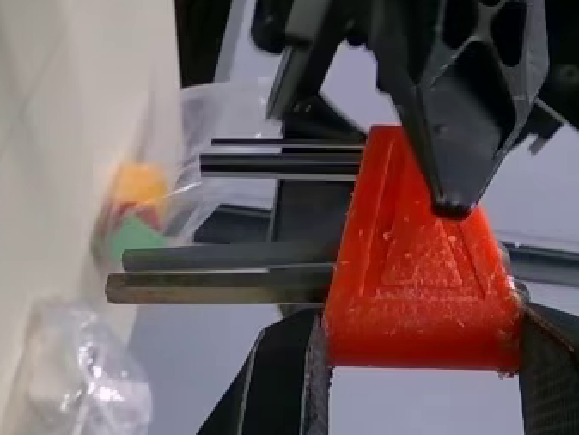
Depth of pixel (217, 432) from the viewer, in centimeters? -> 6.9 centimeters
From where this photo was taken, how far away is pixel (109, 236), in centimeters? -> 50.8 centimeters
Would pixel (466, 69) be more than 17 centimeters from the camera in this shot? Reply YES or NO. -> NO
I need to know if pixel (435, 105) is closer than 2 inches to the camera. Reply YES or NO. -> NO
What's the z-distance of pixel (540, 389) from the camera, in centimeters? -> 8.3 centimeters
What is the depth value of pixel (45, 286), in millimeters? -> 401 millimeters
